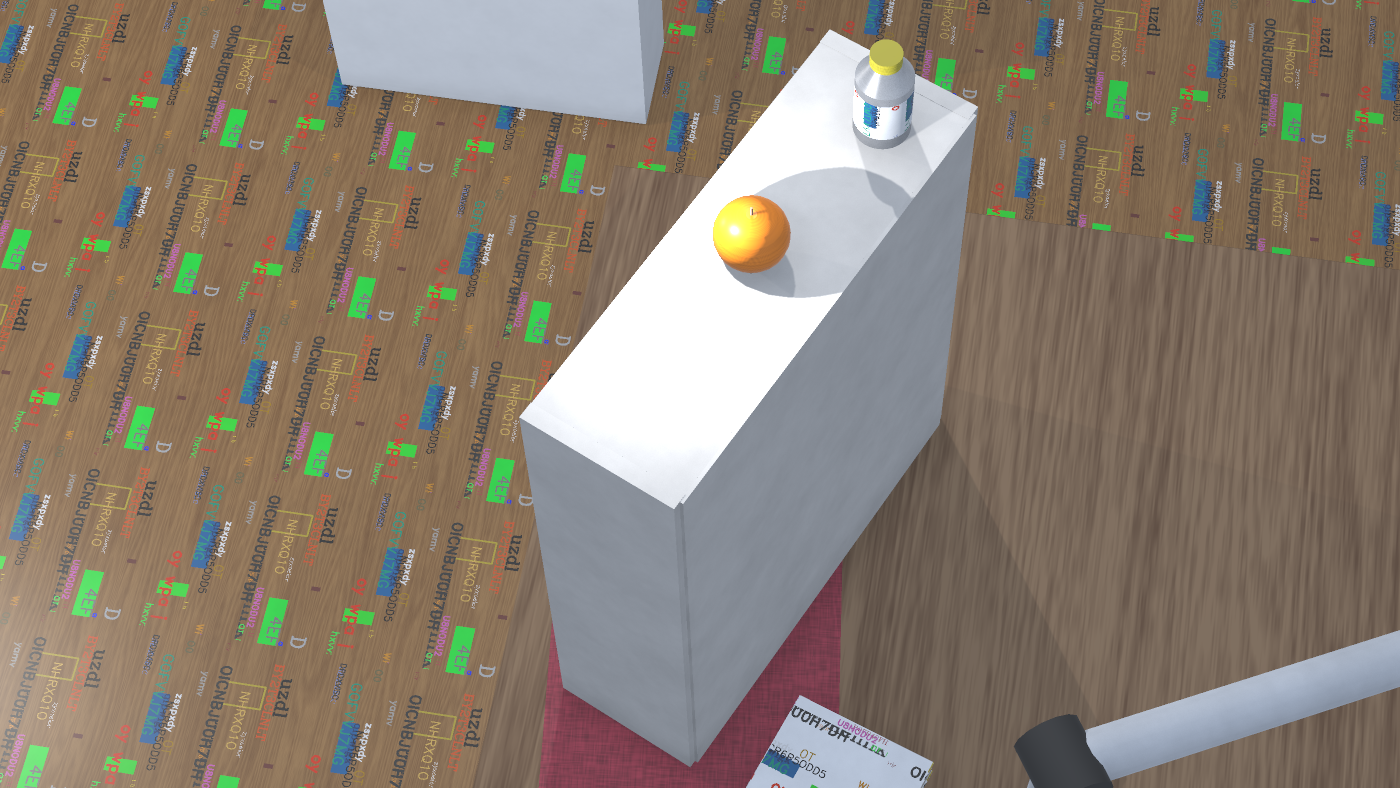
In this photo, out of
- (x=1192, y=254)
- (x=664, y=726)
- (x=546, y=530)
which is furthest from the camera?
(x=1192, y=254)

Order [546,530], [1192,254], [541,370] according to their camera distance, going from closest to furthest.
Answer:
[546,530], [1192,254], [541,370]

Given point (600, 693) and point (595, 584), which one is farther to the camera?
point (600, 693)

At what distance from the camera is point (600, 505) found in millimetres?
2385

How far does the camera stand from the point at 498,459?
3888 mm

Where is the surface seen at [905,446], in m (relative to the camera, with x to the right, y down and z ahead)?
(0.223, 0.057, 2.912)

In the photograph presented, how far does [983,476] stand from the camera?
297.0 cm

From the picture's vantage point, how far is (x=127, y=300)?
4.034 metres

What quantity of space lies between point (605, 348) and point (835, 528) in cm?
53.5

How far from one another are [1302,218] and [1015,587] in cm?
137.7

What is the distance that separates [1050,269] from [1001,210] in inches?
39.03

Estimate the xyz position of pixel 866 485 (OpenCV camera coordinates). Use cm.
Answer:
(17.6, 9.7, 284.5)

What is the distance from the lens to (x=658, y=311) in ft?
7.834

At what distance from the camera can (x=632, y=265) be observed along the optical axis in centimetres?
311.4

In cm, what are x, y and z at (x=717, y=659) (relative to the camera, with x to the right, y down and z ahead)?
(1.7, 26.3, 266.5)

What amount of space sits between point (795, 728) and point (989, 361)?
0.508 metres

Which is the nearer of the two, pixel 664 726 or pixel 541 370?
pixel 664 726

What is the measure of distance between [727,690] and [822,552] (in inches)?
7.12

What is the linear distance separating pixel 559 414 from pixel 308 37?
2077mm

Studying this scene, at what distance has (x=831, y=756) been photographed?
2.785 meters

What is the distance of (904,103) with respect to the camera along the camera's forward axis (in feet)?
7.927

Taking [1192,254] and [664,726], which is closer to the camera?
[664,726]

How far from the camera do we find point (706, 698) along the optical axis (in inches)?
106.52
